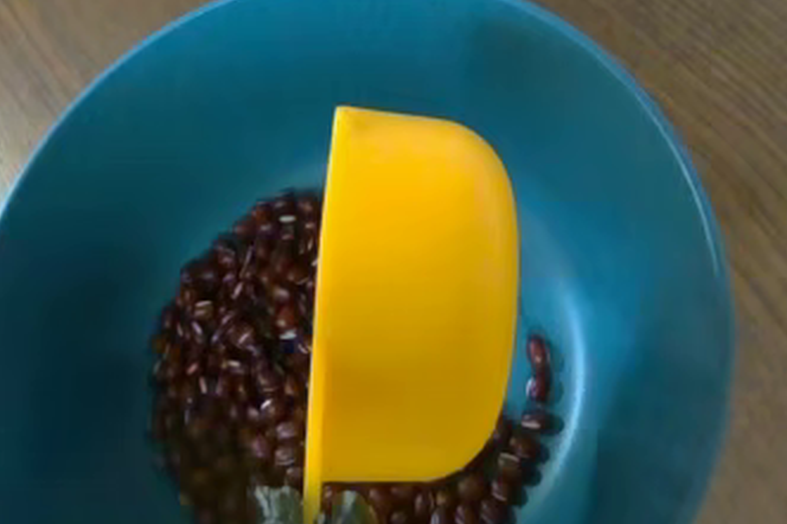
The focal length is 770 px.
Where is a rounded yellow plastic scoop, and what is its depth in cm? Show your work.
Position in the image: (418, 209)
Edges: (404, 479), (427, 119)
Span in pixels = sqrt((427 - 404)**2 + (479 - 119)**2) = 361 px
Real span ~ 5.4 cm
Distance from the camera = focal length * real span / span in pixels = 770 * 5.4 / 361 = 11.5 cm
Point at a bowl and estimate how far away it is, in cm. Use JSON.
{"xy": [197, 129], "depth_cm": 22.0}
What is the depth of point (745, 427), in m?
0.220
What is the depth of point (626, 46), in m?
0.270
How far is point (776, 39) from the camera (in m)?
0.255
